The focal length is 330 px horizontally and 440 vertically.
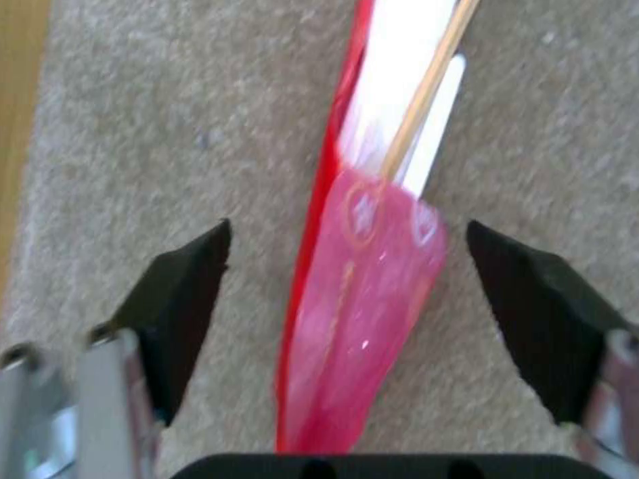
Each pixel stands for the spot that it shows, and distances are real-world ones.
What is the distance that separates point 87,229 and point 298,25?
0.205 meters

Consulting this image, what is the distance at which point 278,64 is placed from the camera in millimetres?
189

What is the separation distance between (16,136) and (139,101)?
0.399 feet

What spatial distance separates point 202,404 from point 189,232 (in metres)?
0.088

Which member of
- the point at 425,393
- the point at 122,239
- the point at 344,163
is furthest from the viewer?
the point at 122,239

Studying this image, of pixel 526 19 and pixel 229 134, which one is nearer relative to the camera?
pixel 526 19

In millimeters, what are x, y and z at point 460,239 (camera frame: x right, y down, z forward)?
(68, 0, 156)

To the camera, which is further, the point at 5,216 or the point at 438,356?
the point at 5,216

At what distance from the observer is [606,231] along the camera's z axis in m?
0.135

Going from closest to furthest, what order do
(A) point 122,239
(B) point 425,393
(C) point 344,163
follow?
(C) point 344,163, (B) point 425,393, (A) point 122,239

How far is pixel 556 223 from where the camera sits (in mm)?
141

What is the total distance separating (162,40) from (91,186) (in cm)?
10.5

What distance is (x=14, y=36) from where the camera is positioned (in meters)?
0.244

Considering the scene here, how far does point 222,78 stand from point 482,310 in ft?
0.583

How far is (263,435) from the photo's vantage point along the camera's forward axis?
0.676 ft

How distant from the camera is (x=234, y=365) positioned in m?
0.212

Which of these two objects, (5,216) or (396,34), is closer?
(396,34)

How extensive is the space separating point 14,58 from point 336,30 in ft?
0.825

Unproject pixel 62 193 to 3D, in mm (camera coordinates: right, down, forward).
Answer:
(-209, -28, 267)

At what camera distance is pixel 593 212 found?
0.136 m

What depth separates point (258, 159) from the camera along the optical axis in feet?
0.647

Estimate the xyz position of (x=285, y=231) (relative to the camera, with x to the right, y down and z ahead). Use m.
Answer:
(-0.020, -0.003, 0.192)

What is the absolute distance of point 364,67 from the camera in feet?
0.428
